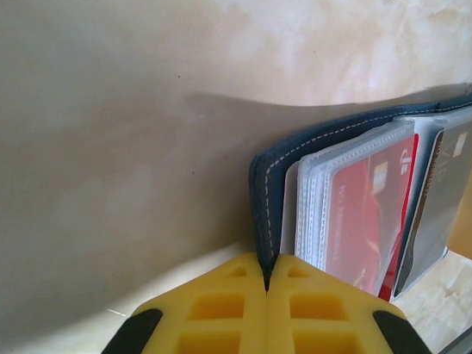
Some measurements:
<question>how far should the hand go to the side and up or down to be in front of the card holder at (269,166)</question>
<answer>0.000 m to the right, 0.029 m up.</answer>
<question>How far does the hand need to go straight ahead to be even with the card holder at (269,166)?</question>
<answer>Approx. 0.009 m.</answer>
